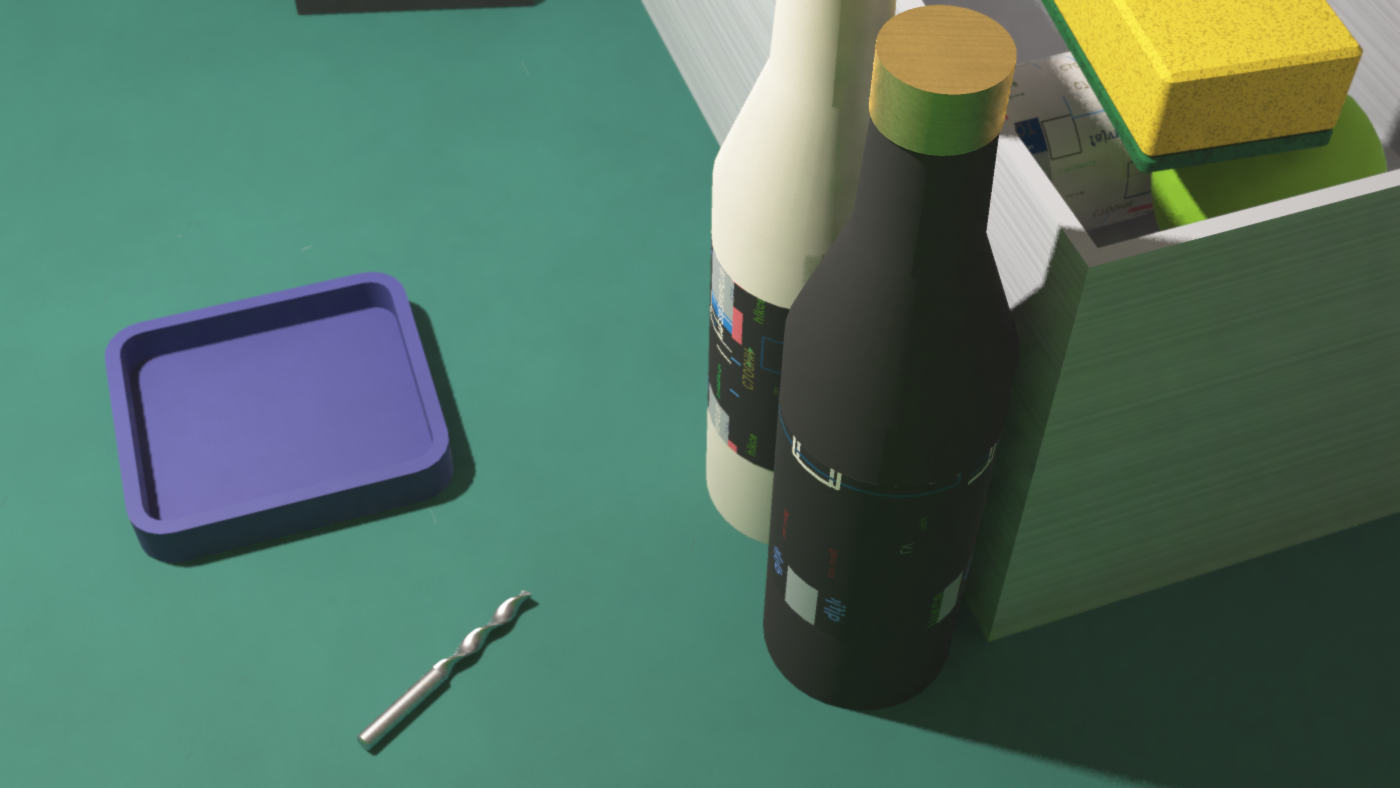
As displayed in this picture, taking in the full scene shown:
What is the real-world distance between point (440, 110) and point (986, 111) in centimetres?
38.1

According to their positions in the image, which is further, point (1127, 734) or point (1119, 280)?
point (1127, 734)

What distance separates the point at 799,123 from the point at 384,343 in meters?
0.23

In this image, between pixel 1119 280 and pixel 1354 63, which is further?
pixel 1354 63

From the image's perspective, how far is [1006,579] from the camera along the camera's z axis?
507mm

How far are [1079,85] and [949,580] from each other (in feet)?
0.71

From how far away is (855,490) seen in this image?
434 millimetres

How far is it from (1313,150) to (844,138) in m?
0.18

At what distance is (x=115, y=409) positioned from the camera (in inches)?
22.42

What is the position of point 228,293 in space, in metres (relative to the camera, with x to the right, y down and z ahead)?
(-0.175, -0.037, 0.627)

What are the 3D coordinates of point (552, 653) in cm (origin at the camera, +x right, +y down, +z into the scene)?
(-4.6, 8.2, 52.9)

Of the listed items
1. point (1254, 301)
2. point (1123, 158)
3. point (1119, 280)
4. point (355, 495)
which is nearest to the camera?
point (1119, 280)

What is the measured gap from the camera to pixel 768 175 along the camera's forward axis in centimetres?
44.4

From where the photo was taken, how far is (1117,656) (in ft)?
1.74

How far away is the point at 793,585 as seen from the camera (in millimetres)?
485

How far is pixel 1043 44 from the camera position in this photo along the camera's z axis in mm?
721

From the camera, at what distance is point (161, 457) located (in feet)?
1.88
